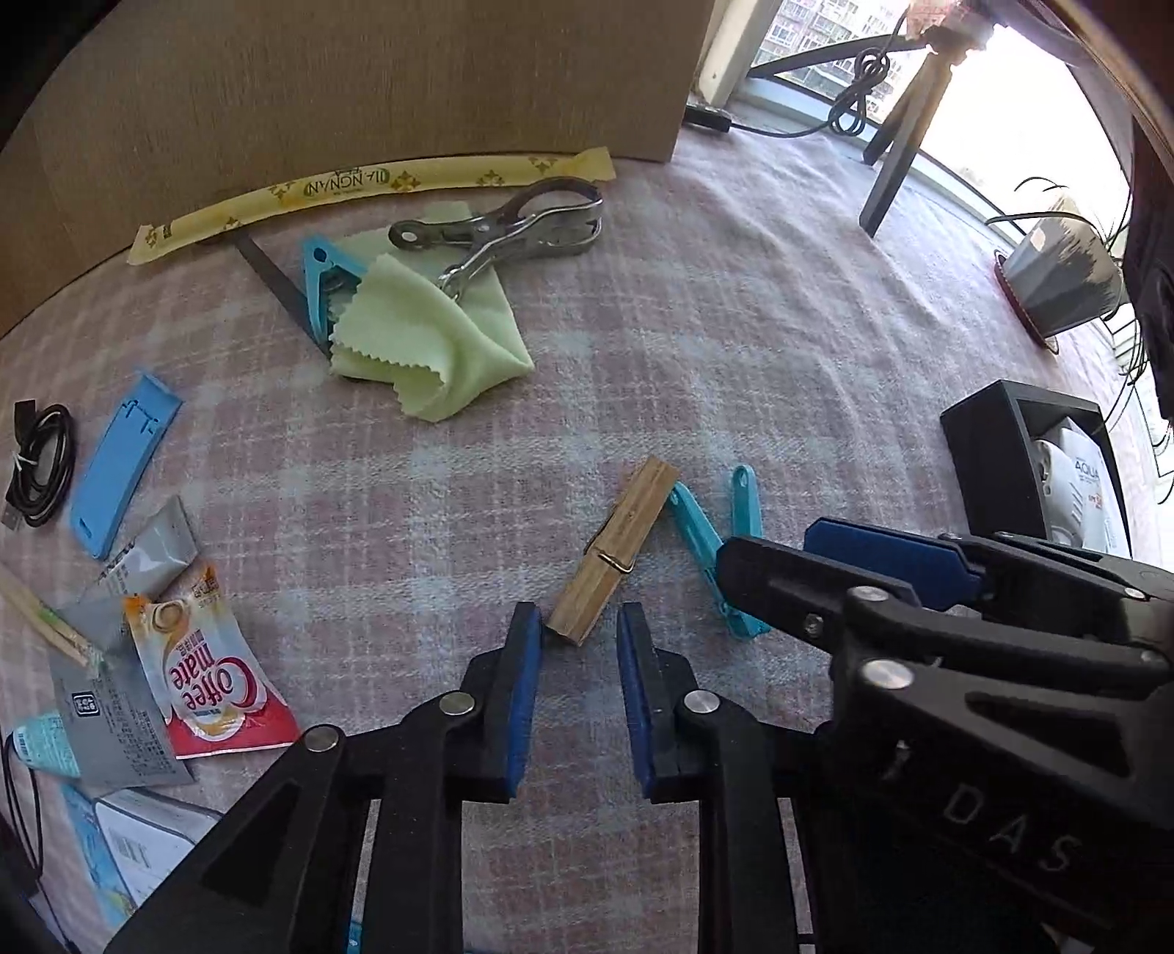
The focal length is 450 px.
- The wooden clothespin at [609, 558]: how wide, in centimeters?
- roughly 1.4 centimeters
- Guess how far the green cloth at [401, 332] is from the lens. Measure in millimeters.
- Roughly 139 millimeters.
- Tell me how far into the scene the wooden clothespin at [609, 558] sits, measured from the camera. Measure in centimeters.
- Estimated at 13.1 centimeters.
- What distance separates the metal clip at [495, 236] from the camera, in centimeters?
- It's 15.8 centimeters away.
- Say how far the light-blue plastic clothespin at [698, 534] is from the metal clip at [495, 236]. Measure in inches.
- I'd say 5.5 inches.
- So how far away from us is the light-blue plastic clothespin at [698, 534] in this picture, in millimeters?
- About 138 millimeters.
